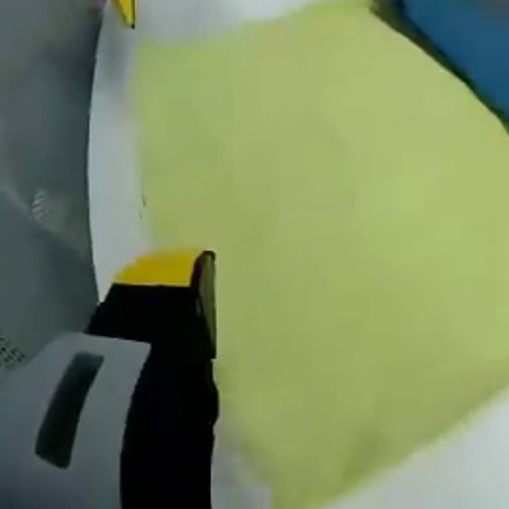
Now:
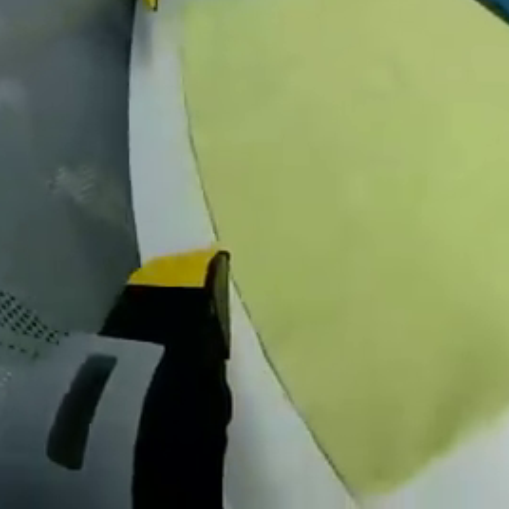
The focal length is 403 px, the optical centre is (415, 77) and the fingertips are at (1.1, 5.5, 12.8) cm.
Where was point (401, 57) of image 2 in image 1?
[339, 109]
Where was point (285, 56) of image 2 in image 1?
[232, 105]
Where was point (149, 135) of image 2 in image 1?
[107, 175]
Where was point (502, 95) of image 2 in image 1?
[433, 148]
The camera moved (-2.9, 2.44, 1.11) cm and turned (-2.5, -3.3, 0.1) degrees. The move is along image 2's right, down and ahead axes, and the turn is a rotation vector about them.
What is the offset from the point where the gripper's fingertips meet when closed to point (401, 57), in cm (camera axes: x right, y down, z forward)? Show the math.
In image 1: (339, 109)
Lens distortion: small
Without the rotation = (339, 109) rotated by (2.5, 3.3, -0.1) degrees = (363, 91)
Shift in x = 363 - 401 = -38 px
Pixels from centre = 363 - 415 = -52 px
Depth = (focal length * move right - pixels from centre * move ahead) / shift = (403 * (-2.9) - (-52) * 1.11) / (-38) = (-1168.7 - (-57.72)) / (-38) = -1110.98 / (-38) = 29.2 cm
Right of the camera = (x - centre x) * depth / focal length = (401 - 415) * 29.2 / 403 = -1.0 cm
Down from the camera = (y - centre y) * depth / focal length = (57 - 77) * 29.2 / 403 = -1.4 cm
From the fingertips = (right, down, depth) - fingertips = (-1.0, -1.4, 29.2) - (1.1, 5.5, 12.8) = (-2.1, -6.9, 16.4) cm
Would the fingertips close on that exact spot? no
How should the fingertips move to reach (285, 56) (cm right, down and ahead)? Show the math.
In image 1: (232, 105)
Lens distortion: too large to triangulate
Depth ~ 27.7 cm
Right of the camera ~ -9.3 cm
Down from the camera ~ -1.6 cm
From the fingertips = (right, down, depth) - fingertips = (-9.3, -1.6, 27.7) - (1.1, 5.5, 12.8) = (-10.4, -7.1, 14.9) cm
Would the fingertips close on that exact spot? no
